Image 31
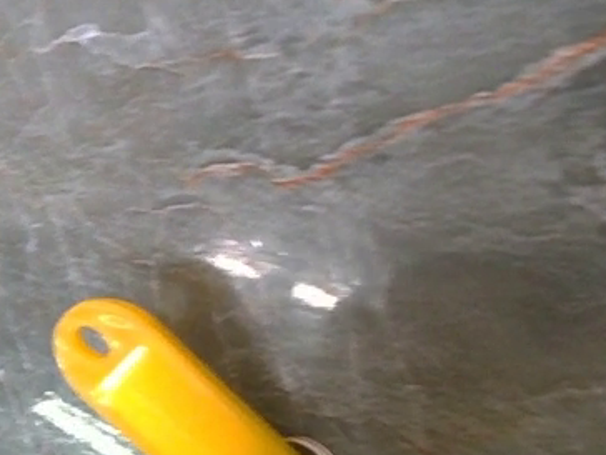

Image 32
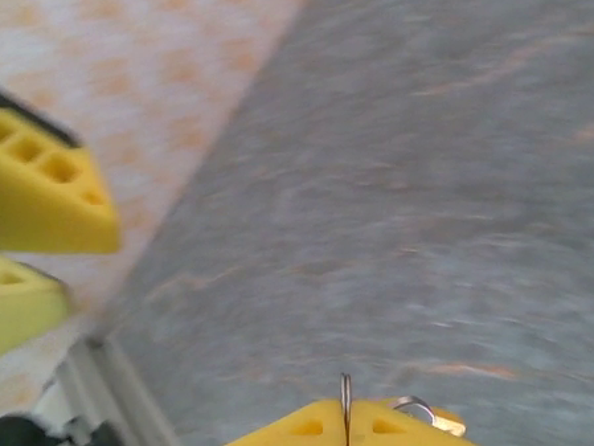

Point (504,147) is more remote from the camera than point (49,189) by 199 millimetres.
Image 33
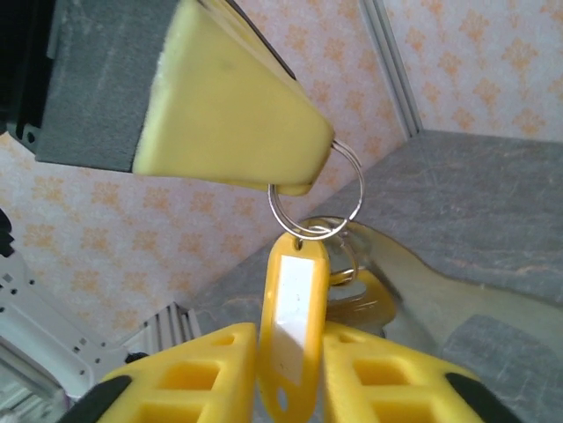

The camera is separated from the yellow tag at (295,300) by 86 millimetres.
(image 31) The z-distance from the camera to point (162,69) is 94 millimetres.
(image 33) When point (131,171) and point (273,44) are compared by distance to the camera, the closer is point (131,171).
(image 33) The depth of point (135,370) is 67 millimetres.
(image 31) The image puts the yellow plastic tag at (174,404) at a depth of 94 millimetres.
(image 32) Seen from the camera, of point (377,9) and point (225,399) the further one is point (377,9).
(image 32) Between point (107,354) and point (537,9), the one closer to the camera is point (537,9).
